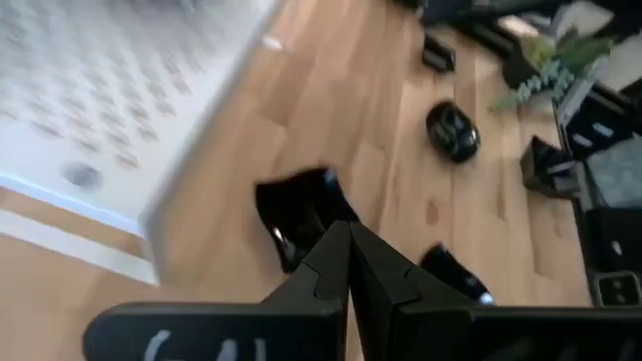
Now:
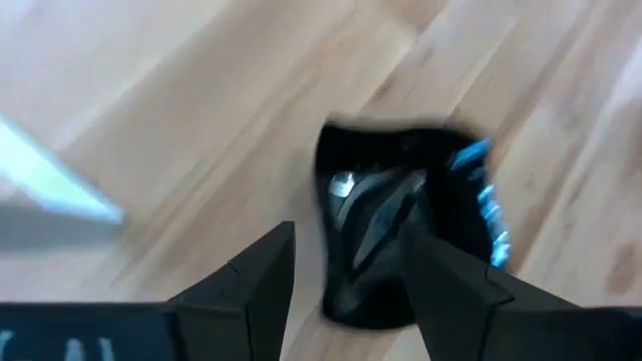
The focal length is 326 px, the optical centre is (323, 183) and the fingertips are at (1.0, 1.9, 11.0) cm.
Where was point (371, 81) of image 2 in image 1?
[269, 158]
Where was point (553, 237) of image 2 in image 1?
[391, 208]
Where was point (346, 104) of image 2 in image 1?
[259, 173]
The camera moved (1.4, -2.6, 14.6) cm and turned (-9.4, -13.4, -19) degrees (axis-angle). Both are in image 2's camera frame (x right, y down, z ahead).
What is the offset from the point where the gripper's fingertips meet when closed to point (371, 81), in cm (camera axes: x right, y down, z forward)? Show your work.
In image 1: (269, 158)
Lens distortion: small
Corrected for the turn = (269, 158) rotated by (9.4, 13.4, 19) degrees = (364, 100)
Parallax in y = 100 − 81 = 19 px
Pixels from centre = 100 − 183 = -83 px
Depth = (focal length × move down − pixels from centre × move ahead) / parallax = (326 × (-2.6) − (-83) × 14.6) / 19 = (-847.6 − (-1211.8)) / 19 = 364.2 / 19 = 19.2 cm
Right of the camera = (x − centre x) × depth / focal length = (371 − 323) × 19.2 / 326 = 2.8 cm
Down from the camera = (y − centre y) × depth / focal length = (81 − 183) × 19.2 / 326 = -6.0 cm
From the fingertips = (right, down, depth) − fingertips = (2.8, -6.0, 19.2) − (1.0, 1.9, 11.0) = (1.8, -7.9, 8.2) cm
Would the fingertips close on that exact spot? no
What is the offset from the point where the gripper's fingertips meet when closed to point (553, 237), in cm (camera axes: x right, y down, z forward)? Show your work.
In image 1: (391, 208)
Lens distortion: small
Corrected for the turn = (391, 208) rotated by (9.4, 13.4, 19) degrees = (470, 191)
Parallax in x = 470 − 553 = -83 px
Pixels from centre = 470 − 323 = 147 px
Depth = (focal length × move right − pixels from centre × move ahead) / parallax = (326 × 1.4 − 147 × 14.6) / (-83) = (456.4 − 2146.2) / (-83) = -1689.8 / (-83) = 20.4 cm
Right of the camera ≈ 14.6 cm
Down from the camera ≈ 3.4 cm
From the fingertips = (right, down, depth) − fingertips = (14.6, 3.4, 20.4) − (1.0, 1.9, 11.0) = (13.6, 1.5, 9.4) cm
Would the fingertips close on that exact spot? no
